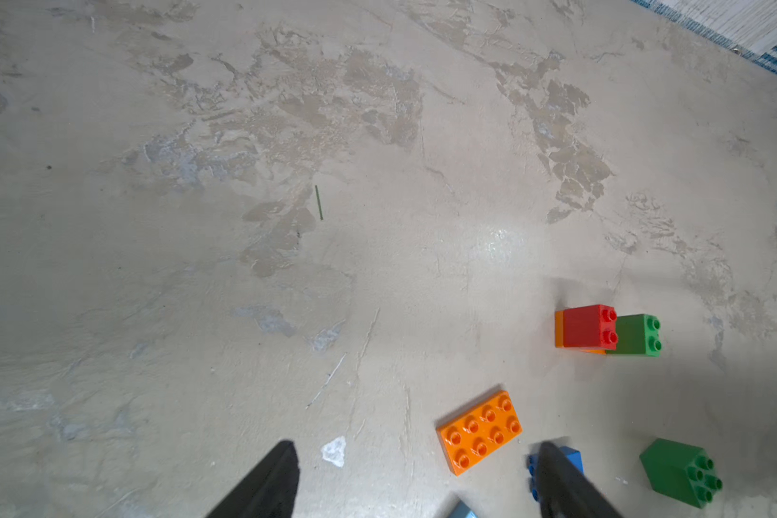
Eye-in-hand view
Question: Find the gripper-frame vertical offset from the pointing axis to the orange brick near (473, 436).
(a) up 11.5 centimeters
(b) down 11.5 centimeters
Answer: (b) down 11.5 centimeters

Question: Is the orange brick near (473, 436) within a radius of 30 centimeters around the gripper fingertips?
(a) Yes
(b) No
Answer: (a) Yes

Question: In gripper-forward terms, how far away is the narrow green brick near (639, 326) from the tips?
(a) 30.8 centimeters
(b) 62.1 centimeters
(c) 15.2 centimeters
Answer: (c) 15.2 centimeters

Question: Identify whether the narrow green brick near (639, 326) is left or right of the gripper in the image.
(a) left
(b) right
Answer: (b) right

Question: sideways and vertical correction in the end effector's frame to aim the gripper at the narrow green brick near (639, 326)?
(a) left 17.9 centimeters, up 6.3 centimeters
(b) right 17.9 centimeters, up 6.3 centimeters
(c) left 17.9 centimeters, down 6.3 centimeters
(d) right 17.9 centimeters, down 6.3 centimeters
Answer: (d) right 17.9 centimeters, down 6.3 centimeters

